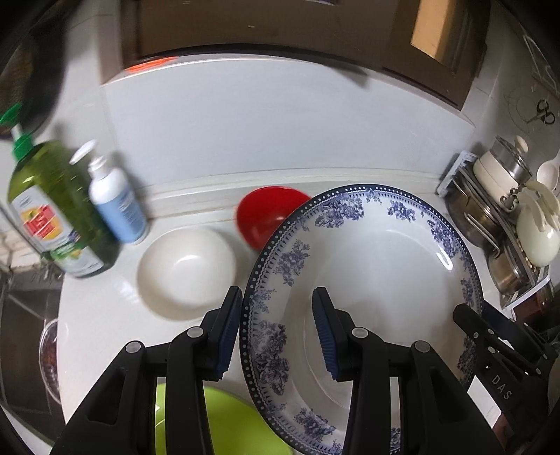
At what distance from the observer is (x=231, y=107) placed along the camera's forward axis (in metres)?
0.235

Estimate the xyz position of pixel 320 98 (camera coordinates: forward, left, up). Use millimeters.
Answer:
(249, -59, 194)

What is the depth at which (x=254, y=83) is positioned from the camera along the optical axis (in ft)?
0.706

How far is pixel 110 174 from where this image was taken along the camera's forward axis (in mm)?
202

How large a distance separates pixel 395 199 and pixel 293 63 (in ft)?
0.667

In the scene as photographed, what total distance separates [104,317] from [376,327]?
1.105 ft

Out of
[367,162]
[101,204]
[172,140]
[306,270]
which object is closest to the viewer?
[306,270]

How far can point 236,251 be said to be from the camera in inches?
12.35

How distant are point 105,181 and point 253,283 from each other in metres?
0.237

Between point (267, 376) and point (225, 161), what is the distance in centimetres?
28.8

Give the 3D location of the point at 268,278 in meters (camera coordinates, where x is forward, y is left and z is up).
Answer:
(0.121, 0.005, -0.023)

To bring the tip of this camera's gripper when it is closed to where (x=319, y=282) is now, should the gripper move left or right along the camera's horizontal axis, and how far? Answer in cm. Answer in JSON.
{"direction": "right", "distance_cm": 2.8}

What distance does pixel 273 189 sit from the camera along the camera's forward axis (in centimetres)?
30.8

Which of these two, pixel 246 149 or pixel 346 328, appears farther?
pixel 246 149

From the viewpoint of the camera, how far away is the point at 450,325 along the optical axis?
0.130 meters

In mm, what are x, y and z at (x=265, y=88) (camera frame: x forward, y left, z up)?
(224, 15, 188)

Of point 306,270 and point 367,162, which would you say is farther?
point 367,162

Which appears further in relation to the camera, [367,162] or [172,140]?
[367,162]

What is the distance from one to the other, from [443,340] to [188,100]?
366 millimetres

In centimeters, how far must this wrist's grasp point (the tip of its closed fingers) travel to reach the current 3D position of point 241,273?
17.0

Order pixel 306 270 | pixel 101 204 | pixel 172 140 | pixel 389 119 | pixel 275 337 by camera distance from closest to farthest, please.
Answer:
pixel 275 337, pixel 306 270, pixel 101 204, pixel 172 140, pixel 389 119

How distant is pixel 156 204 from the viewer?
312 mm

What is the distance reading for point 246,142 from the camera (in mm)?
286

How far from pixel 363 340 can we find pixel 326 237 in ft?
0.285

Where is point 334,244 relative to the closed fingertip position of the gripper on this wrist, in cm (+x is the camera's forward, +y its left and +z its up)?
(1.9, -4.1, 3.0)

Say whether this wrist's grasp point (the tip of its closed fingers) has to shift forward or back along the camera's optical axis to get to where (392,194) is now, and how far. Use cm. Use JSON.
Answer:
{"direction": "forward", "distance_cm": 3.0}

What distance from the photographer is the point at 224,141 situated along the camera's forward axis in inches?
10.83
